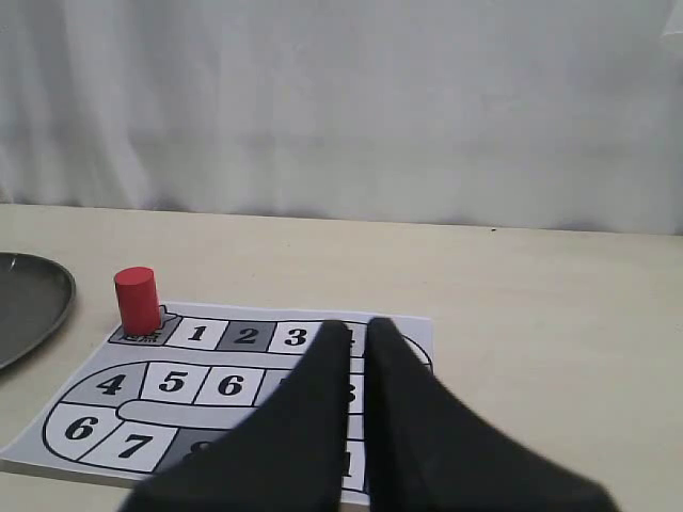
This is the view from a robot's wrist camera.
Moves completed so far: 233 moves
Depth estimate for the board @ (171,381), please. In cm, please.

43.1 cm

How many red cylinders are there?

One

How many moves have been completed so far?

233 moves have been completed so far.

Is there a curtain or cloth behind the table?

Yes

the depth at the surface at (300,22)? In cm, please.

62.6 cm

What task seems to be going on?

Moving a game piece on a numbered board

